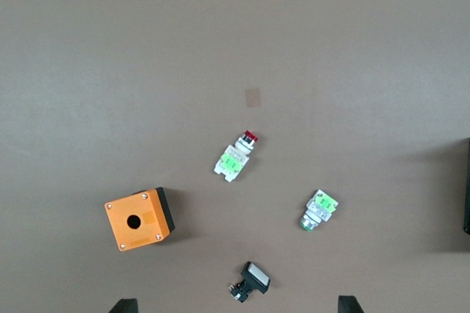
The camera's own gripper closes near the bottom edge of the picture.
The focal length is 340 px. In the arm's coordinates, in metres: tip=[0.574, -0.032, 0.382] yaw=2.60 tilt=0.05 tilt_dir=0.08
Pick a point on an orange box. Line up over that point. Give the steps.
Orange box: at (139, 217)
Spot straight below the gripper: (266, 186)
Gap right in the image ≈ -0.182 m
Gap up in the image ≈ -0.031 m
Image right, in the arm's axes = (cos(yaw), sin(yaw)) = (cos(2.60), sin(2.60)) = (-0.857, 0.516)
Image up, in the arm's axes = (-sin(yaw), cos(yaw)) = (-0.516, -0.857)
Move = gap right × image right + gap up × image up = -0.182 × (-0.857, 0.516) + (-0.031) × (-0.516, -0.857) = (0.172, -0.067) m
Target = tip + move = (0.574, -0.032) + (0.172, -0.067) = (0.746, -0.099) m
Length of the move = √(0.172² + (-0.067)²) = 0.185 m
Lined up to begin with (within 0.02 m)? 0.185 ≥ 0.02, so no
